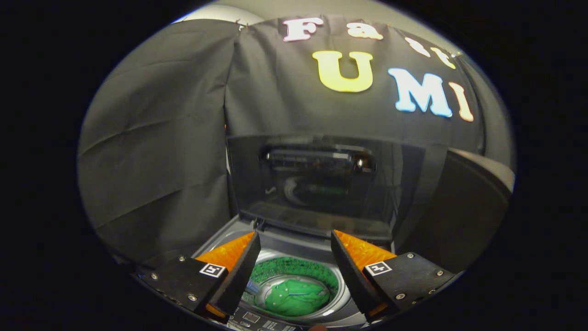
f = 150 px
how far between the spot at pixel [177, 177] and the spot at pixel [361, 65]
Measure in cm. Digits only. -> 109.8
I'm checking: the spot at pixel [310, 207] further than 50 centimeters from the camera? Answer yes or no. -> No
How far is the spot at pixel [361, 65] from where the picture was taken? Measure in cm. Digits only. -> 55.3
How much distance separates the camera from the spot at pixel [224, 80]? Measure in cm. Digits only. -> 59.7
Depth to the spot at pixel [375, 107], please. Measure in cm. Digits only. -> 61.8
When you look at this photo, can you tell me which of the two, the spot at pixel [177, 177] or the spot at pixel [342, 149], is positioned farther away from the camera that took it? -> spot at pixel [177, 177]
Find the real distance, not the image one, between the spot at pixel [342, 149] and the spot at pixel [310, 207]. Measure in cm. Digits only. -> 15.6
